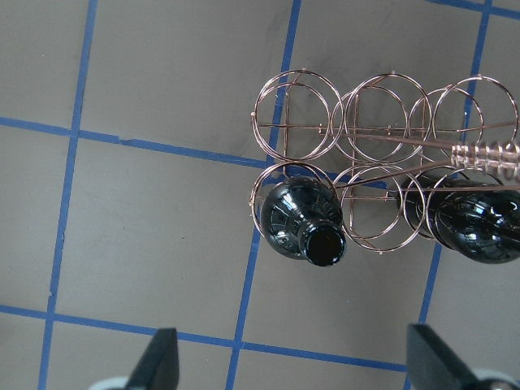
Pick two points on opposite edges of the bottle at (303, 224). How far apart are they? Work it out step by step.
Actual size ≈ 7.0 cm
Edge pixels: (294, 257), (317, 180)
Size in pixels = √((317 − 294)² + (257 − 180)²) = 80 px
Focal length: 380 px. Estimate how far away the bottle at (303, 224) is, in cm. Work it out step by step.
Depth = focal length × actual size ÷ size in pixels = 380 × 7.0 ÷ 80 = 33.2 cm
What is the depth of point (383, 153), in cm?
47.7
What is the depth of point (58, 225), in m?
0.471
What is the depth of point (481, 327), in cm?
50.0
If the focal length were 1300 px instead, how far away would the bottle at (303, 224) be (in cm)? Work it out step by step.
Depth = focal length × actual size ÷ size in pixels = 1300 × 7.0 ÷ 80 = 113.8 cm
